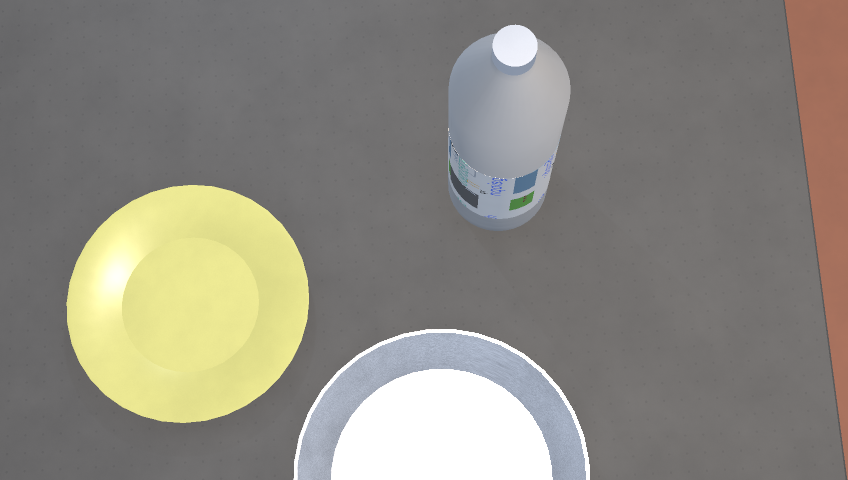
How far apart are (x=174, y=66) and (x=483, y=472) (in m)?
0.461

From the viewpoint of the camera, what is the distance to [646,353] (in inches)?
45.32

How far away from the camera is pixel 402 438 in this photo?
1132mm

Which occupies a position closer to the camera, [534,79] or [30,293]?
[534,79]

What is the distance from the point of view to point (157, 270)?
1.172 meters

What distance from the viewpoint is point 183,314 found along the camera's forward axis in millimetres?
1162

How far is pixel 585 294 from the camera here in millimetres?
1165

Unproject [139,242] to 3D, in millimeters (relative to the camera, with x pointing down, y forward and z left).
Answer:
(2, 1175, 249)

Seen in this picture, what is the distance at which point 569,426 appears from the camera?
1099mm

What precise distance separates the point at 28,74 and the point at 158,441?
361 mm

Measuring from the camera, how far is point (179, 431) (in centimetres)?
114.0

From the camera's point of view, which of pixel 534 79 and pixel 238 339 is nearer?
pixel 534 79

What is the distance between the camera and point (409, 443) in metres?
1.131

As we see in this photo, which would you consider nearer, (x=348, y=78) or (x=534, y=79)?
(x=534, y=79)

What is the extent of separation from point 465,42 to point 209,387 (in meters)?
0.387

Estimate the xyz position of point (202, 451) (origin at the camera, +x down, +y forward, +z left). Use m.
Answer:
(0.179, 1.136, 0.188)

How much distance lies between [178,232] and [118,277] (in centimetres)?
6.5

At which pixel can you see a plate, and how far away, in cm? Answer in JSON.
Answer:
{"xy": [187, 303], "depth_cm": 116.5}
